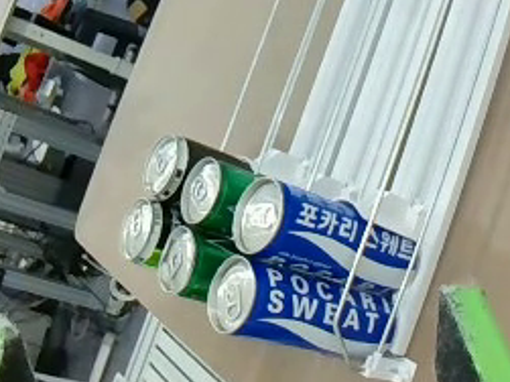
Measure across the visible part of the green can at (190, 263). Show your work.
Real size ≈ 4.7 cm
Opposite edges: (175, 294), (204, 238)
Size in pixels = sqrt((204 - 175)^2 + (294 - 238)^2) = 63 px
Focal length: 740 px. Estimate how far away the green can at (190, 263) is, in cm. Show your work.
Distance = focal length * real size / size in pixels = 740 * 4.7 / 63 = 55.2 cm
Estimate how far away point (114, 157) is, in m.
1.071
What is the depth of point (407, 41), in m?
0.624
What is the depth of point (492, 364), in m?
0.113
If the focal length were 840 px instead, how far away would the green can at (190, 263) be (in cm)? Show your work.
Distance = focal length * real size / size in pixels = 840 * 4.7 / 63 = 62.7 cm
